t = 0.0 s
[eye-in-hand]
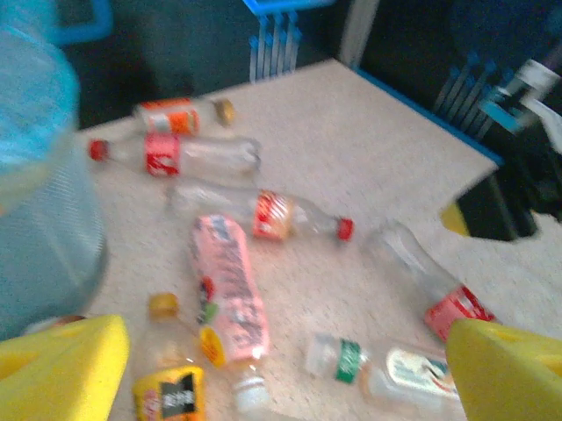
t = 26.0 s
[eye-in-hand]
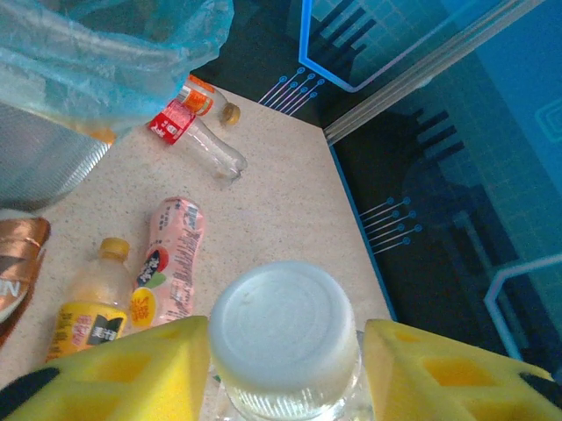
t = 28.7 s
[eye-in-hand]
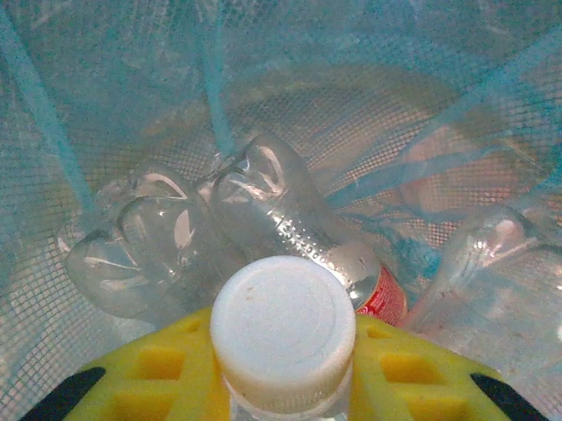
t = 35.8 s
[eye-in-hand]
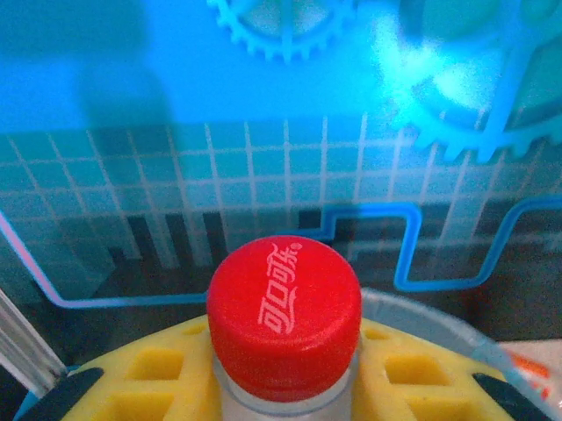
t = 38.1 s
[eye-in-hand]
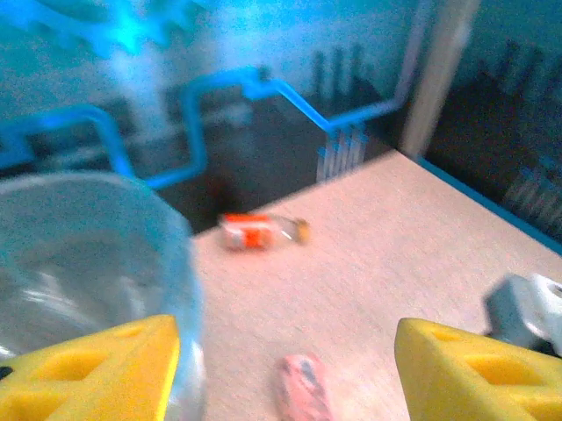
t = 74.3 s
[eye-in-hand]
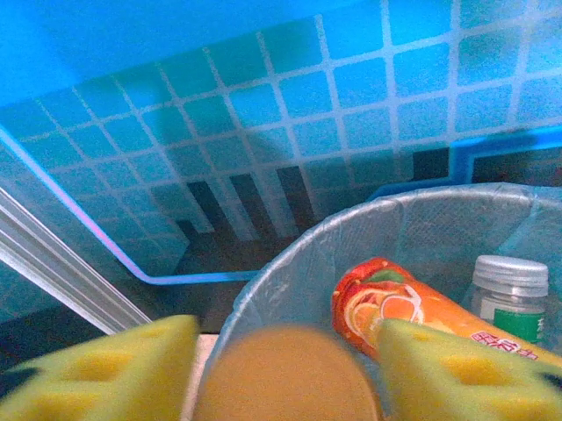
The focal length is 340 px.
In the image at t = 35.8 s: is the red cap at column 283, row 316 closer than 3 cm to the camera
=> no
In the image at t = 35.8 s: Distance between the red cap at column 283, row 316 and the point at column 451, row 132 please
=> 33.3 cm
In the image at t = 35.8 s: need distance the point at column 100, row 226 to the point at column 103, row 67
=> 18.2 cm
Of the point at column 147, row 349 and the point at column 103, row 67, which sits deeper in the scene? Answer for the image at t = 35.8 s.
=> the point at column 103, row 67
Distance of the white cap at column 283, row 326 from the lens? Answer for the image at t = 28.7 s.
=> 6.9 cm
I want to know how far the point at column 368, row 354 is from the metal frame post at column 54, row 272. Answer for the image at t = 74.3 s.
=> 38.0 cm
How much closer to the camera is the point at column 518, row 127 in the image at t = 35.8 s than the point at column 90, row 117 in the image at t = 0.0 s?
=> 22.1 cm
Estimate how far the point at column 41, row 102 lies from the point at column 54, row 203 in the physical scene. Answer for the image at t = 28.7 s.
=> 4.0 cm
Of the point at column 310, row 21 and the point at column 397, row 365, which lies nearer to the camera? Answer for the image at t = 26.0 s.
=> the point at column 397, row 365
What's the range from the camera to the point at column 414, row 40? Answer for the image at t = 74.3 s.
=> 20.2 cm
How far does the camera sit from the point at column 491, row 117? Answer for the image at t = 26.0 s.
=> 73.5 cm
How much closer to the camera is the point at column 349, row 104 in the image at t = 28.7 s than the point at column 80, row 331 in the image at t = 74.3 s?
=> 26.5 cm
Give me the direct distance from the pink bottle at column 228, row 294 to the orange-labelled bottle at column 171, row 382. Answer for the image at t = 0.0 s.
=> 9.0 cm
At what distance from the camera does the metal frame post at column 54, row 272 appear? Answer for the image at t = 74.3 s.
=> 40.6 cm
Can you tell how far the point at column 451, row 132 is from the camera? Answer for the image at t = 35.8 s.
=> 33.5 cm
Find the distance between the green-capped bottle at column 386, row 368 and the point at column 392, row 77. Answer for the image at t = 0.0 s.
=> 68.5 cm
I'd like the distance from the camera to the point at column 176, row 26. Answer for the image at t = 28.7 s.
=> 13.3 cm
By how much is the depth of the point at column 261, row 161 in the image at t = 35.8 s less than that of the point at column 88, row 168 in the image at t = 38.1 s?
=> 11.8 cm
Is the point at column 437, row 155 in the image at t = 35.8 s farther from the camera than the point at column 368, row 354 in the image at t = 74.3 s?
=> yes
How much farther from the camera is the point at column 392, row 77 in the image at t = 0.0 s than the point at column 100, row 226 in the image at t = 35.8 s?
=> 40.5 cm
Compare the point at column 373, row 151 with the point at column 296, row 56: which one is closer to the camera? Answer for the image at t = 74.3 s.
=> the point at column 296, row 56
